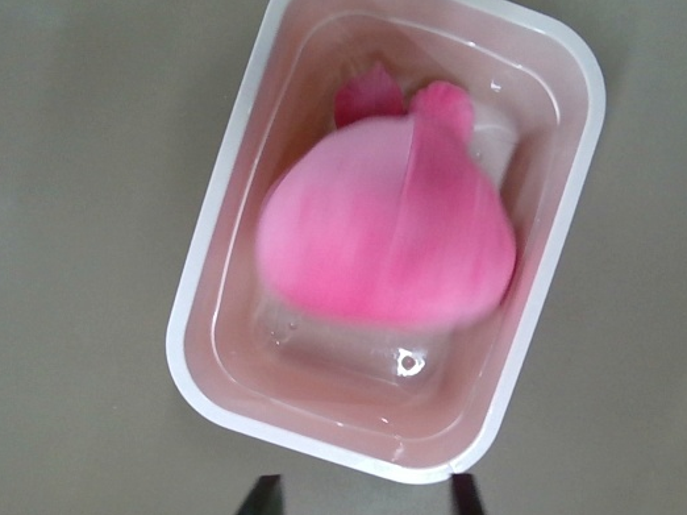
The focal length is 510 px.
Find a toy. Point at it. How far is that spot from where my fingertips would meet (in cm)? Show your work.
Where the fingertips would meet: pixel (365, 498), depth ≈ 16.4 cm
Toy: pixel (386, 231), depth ≈ 31.2 cm
Ahead = object depth - fingertip depth = 31.2 - 16.4 = 14.8 cm
Right of the fingertips ≈ 0.3 cm
Down from the fingertips ≈ -11.0 cm
Distance = √(ahead² + right² + down²) = √(14.8² + 0.3² + (-11.0)²) = 18.4 cm
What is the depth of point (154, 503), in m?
0.491
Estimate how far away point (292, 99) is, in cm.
40.5
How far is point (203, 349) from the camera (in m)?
0.359
